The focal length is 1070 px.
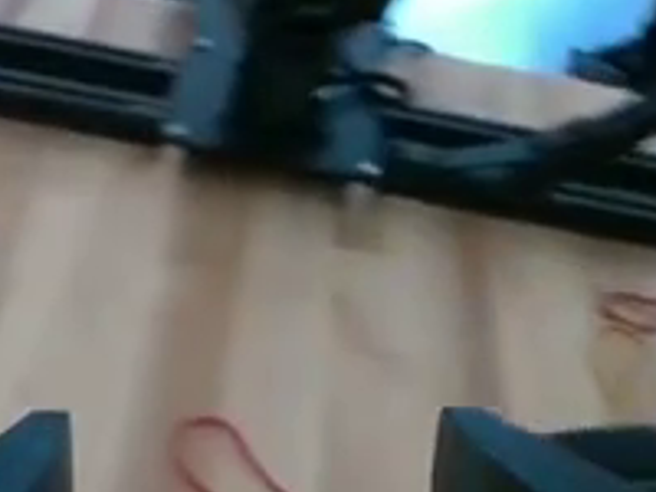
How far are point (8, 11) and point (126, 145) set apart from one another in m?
0.16

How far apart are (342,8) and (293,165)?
0.09m

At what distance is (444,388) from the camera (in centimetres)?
51.7

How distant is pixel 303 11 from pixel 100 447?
259 millimetres

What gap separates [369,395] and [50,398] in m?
0.15

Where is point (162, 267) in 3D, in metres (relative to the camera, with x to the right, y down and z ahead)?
(-0.086, 0.011, 0.538)

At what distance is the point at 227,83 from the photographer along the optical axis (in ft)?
2.11

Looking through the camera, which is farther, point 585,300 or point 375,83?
point 375,83

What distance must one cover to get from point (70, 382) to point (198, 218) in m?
0.14

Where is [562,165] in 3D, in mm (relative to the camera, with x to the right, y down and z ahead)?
(131, -46, 637)

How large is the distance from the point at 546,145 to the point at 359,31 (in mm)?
129

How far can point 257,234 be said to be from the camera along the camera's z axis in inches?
22.82

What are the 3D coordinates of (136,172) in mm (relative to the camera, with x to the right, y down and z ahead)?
(-110, -42, 598)

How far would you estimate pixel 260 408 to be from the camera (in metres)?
0.48

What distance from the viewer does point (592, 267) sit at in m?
0.63

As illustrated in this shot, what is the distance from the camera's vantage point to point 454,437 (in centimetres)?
10.4

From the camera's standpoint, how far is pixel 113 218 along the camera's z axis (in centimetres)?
56.1

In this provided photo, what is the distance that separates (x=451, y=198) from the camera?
64.0 centimetres

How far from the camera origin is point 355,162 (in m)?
0.61
